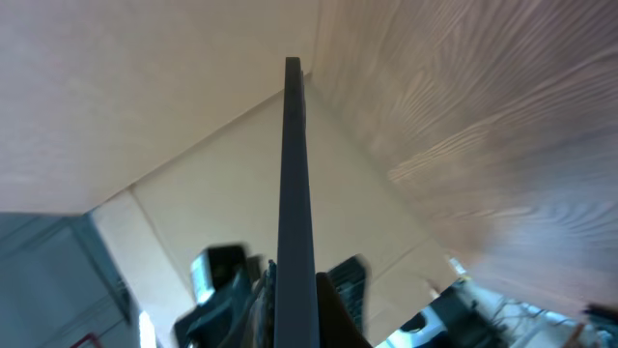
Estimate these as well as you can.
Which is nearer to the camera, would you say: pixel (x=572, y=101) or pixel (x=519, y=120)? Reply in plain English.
That would be pixel (x=572, y=101).

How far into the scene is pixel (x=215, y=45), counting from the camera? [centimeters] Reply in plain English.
Roughly 56.8 centimeters from the viewpoint.

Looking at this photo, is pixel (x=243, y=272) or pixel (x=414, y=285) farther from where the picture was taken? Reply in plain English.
Pixel (x=414, y=285) is the more distant one.

